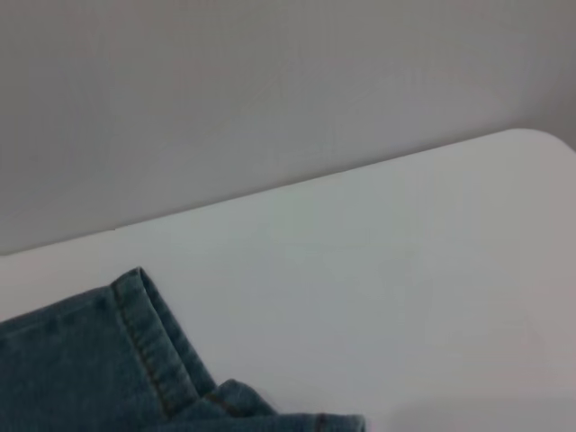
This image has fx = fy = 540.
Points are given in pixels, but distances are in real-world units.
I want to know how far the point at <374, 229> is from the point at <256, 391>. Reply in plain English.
Around 0.124 m.
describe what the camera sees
A piece of dark blue denim with stitched seams lies at the lower left of a white, round-cornered surface, with a plain grey area behind it.
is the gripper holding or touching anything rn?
No gripper or grasp visible
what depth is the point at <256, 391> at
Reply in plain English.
0.258 m.
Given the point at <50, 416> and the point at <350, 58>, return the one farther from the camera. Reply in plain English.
The point at <350, 58> lies farther out.
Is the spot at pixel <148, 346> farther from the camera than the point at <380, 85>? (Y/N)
N
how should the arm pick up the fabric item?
Pinch a raised fold or edge of the denim and lift slowly, since it's soft and will change shape.
